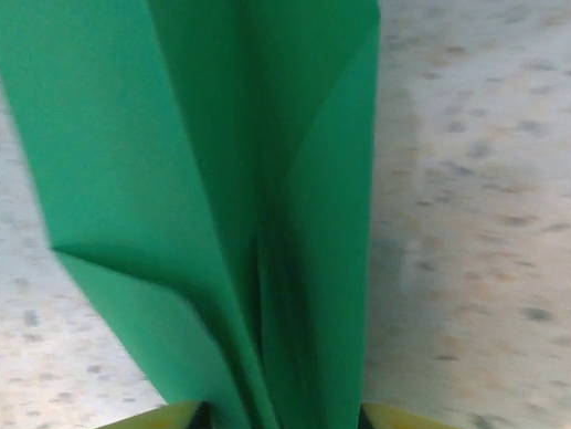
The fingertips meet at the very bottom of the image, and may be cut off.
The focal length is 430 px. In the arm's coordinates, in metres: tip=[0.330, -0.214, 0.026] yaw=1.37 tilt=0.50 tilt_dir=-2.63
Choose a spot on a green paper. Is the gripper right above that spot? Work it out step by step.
Green paper: pixel (198, 135)
Spot straight below the gripper: (282, 420)
Error right in the image ≈ -0.020 m
Error up in the image ≈ 0.062 m
Image right, in the arm's axes = (cos(yaw), sin(yaw)) = (cos(1.37), sin(1.37)) = (0.199, 0.980)
Image up, in the arm's axes = (-sin(yaw), cos(yaw)) = (-0.980, 0.199)
Move = error right × image right + error up × image up = -0.020 × (0.199, 0.980) + 0.062 × (-0.980, 0.199) = (-0.065, -0.007) m
Target = tip + move = (0.330, -0.214) + (-0.065, -0.007) = (0.265, -0.221) m
Distance to move = √((-0.065)² + (-0.007)²) = 0.065 m
Lined up (within 0.02 m)? 0.065 ≥ 0.02, so no
